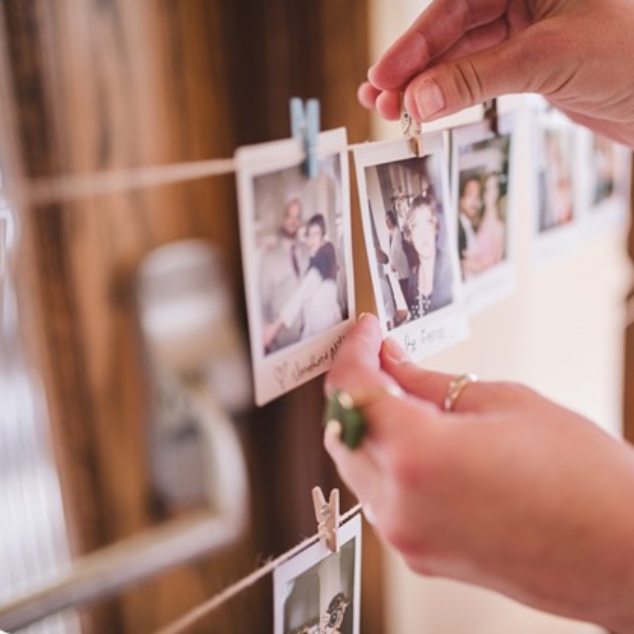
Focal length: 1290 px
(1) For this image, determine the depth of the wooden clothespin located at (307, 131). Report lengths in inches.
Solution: It's about 17.2 inches away.
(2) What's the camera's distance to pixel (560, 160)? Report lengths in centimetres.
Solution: It's roughly 65.1 centimetres from the lens.
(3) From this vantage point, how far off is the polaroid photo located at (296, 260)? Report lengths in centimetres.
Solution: It's 44.0 centimetres away.
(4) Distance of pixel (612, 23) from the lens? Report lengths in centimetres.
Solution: Somewhere near 47.1 centimetres.
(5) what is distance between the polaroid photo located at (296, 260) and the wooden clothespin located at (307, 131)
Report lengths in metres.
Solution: Looks like 0.044 metres.
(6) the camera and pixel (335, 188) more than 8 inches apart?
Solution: Yes
